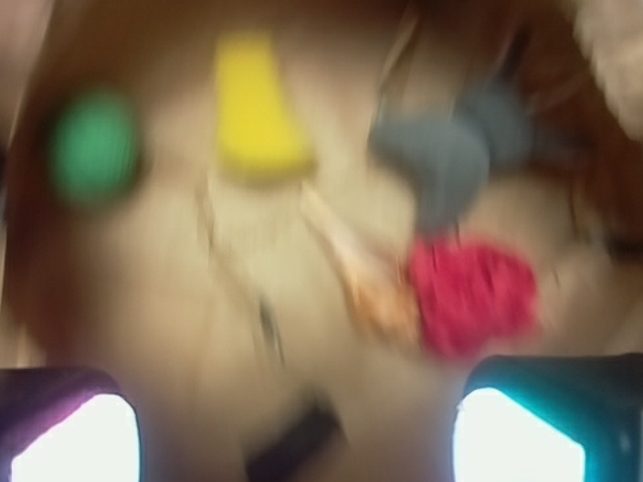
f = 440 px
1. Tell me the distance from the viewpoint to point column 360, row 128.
about 21.9 cm
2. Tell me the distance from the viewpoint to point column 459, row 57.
about 22.1 cm
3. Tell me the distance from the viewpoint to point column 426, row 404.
about 20.2 cm
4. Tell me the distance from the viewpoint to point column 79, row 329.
about 19.7 cm
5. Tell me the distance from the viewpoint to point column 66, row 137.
about 17.4 cm
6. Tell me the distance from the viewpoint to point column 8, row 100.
about 12.6 cm
